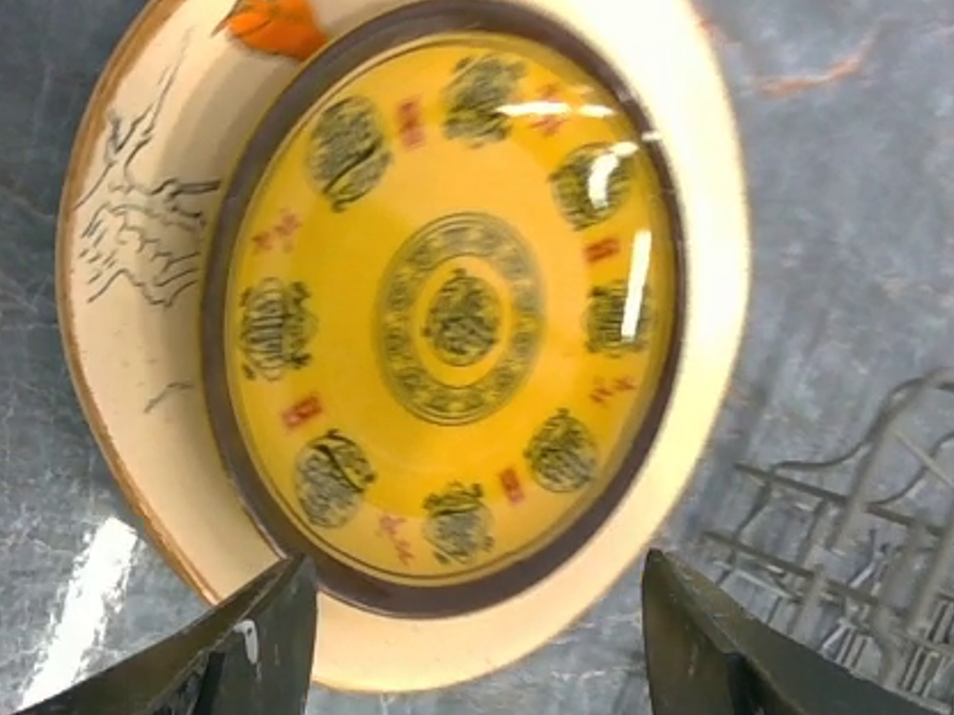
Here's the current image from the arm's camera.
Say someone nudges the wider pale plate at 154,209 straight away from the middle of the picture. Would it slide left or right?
left
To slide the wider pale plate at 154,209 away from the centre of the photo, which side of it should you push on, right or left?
right
